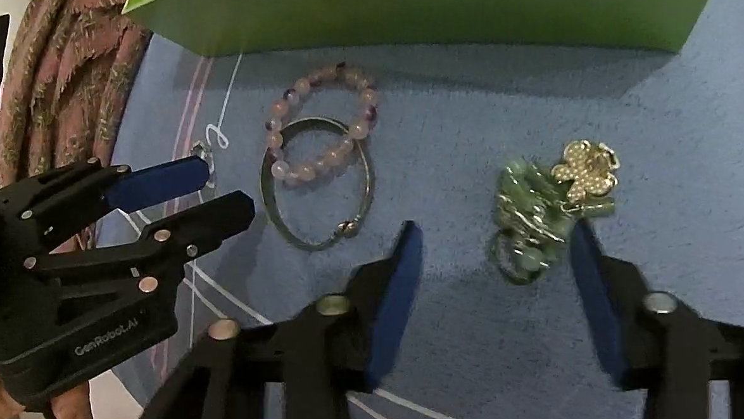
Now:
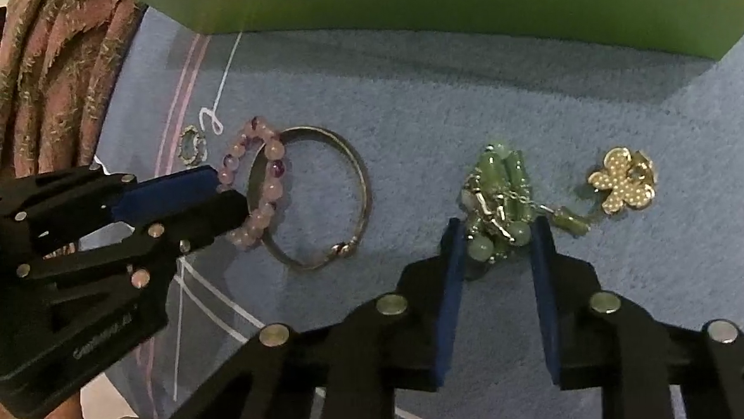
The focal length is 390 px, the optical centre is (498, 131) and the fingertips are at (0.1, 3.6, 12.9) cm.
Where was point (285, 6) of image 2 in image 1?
[279, 29]
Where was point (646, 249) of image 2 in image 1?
[612, 235]
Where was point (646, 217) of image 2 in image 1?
[611, 204]
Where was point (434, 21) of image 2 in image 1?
[410, 34]
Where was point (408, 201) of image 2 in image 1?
[392, 200]
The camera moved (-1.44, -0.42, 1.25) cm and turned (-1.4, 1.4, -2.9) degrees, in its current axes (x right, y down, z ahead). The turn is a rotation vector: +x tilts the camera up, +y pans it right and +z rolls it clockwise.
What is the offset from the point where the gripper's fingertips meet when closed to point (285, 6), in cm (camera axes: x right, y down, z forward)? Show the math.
In image 1: (279, 29)
Lens distortion: too large to triangulate
Depth by eye: about 13.9 cm
Right of the camera: about -8.8 cm
Down from the camera: about -5.2 cm
From the fingertips = (right, down, depth) - fingertips = (-8.8, -5.2, 13.9) - (0.1, 3.6, 12.9) = (-8.9, -8.8, 1.0) cm
Would closing now pinch that exact spot? no
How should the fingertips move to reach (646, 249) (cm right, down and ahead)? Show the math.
In image 1: (612, 235)
Lens distortion: too large to triangulate
Depth by eye: about 12.2 cm
Right of the camera: about 5.0 cm
Down from the camera: about 4.0 cm
From the fingertips = (right, down, depth) - fingertips = (5.0, 4.0, 12.2) - (0.1, 3.6, 12.9) = (4.9, 0.4, -0.7) cm
Would closing now pinch that exact spot? maybe
